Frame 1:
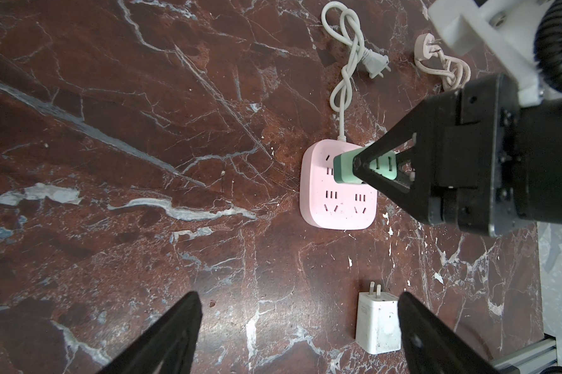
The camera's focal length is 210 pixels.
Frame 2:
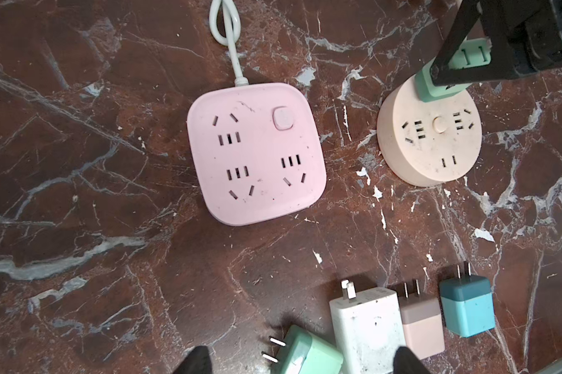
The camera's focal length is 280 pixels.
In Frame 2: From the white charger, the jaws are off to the left as seen in the photo.
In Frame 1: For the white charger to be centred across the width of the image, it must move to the left.
